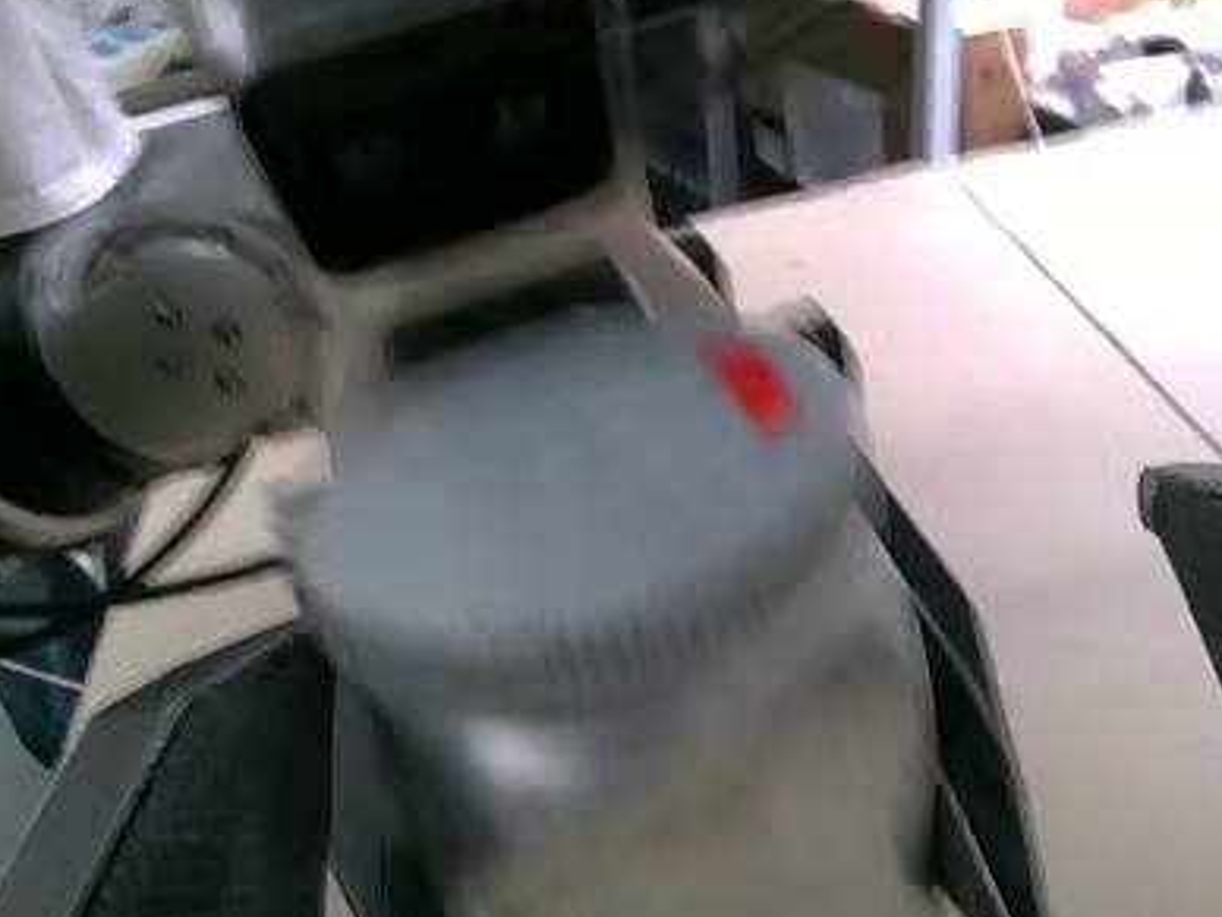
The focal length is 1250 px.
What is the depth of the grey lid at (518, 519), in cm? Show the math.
Actual size ≈ 4.5 cm
Edges: (297, 559), (855, 459)
Size in the image = sqrt((855 - 297)^2 + (559 - 459)^2) = 567 px
Distance from the camera = focal length * actual size / size in the image = 1250 * 4.5 / 567 = 9.9 cm
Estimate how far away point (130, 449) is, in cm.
26.2
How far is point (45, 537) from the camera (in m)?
0.286
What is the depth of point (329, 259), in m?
0.137
